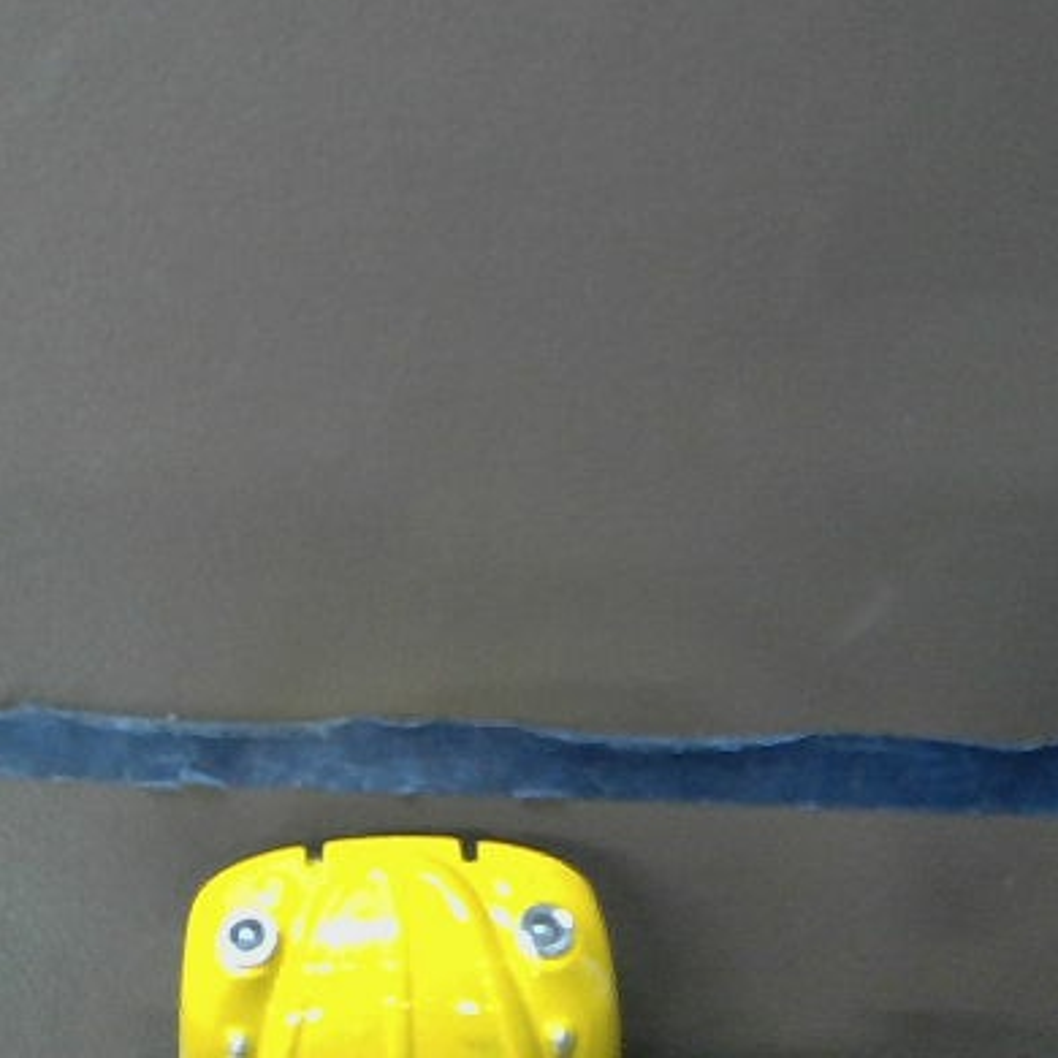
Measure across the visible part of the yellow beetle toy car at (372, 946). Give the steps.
Real span ≈ 4.6 cm
Opposite edges: (185, 946), (609, 946)
Span in pixels = 609 − 185 = 424 px
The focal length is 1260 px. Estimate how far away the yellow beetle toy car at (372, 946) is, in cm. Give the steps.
Depth = focal length × real span / span in pixels = 1260 × 4.6 / 424 = 13.7 cm
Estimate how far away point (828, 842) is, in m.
0.152
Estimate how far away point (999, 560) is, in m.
0.144
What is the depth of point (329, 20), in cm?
13.1
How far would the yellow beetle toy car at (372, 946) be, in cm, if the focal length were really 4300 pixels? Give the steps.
Depth = focal length × real span / span in pixels = 4300 × 4.6 / 424 = 46.7 cm
